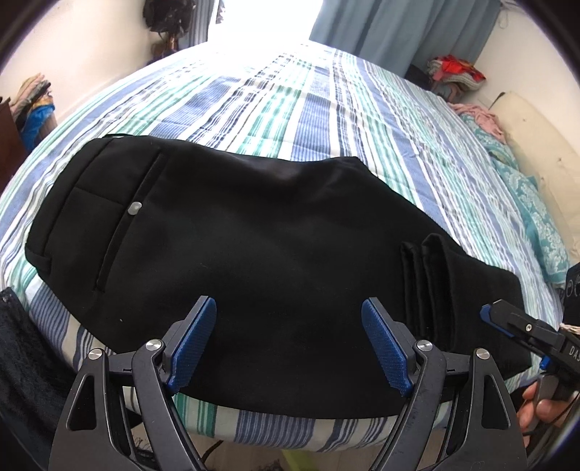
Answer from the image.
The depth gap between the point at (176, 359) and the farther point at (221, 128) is 0.213 metres.
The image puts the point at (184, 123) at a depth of 0.271 metres.
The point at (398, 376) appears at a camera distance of 0.065 metres.
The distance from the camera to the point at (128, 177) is 0.141 metres.
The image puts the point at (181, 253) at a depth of 0.138 metres.
